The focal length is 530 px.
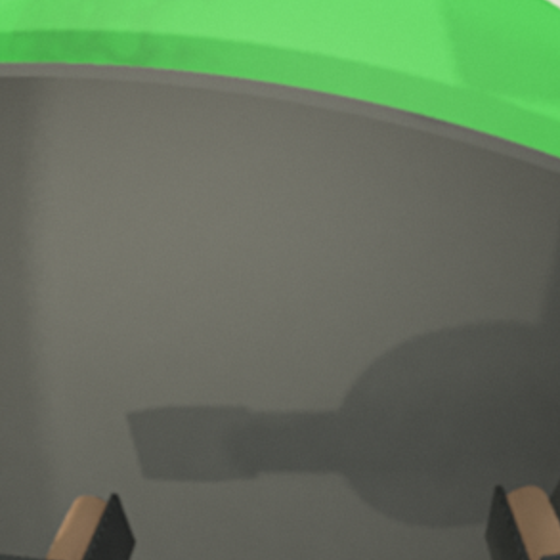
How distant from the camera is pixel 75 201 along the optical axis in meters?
0.127

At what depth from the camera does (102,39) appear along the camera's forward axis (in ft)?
0.381

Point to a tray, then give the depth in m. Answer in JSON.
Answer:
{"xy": [255, 373], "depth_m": 0.136}

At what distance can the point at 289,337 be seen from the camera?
5.16 inches

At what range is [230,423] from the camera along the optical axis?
14.2 cm

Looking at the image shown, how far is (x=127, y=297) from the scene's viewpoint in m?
0.133

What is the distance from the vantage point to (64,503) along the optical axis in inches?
6.40

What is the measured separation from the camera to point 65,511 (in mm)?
164

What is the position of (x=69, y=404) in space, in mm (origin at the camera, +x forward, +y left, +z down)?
(147, 64, 35)

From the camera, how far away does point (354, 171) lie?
11.6 centimetres

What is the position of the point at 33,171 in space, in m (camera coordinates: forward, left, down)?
(0.126, 0.063, -0.030)
